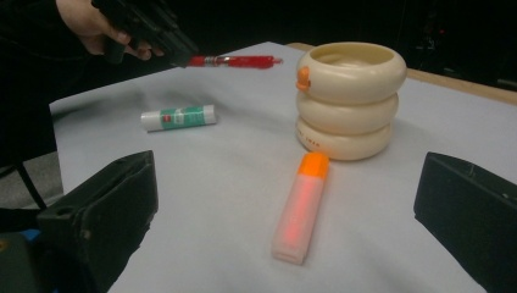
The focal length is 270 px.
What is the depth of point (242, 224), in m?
0.222
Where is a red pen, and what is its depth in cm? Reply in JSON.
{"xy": [262, 62], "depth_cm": 27.0}
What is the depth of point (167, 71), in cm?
55.8
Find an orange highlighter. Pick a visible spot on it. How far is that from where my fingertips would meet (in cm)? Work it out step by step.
Where the fingertips would meet: at (279, 161), depth ≈ 11.2 cm
Orange highlighter: at (292, 239), depth ≈ 18.9 cm
Forward = object depth - fingertip depth = 18.9 - 11.2 = 7.7 cm
Right of the fingertips ≈ 1.5 cm
Down from the fingertips ≈ 6.0 cm
Distance = √(forward² + right² + down²) = √(7.7² + 1.5² + 6.0²) = 9.9 cm
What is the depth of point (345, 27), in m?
1.508
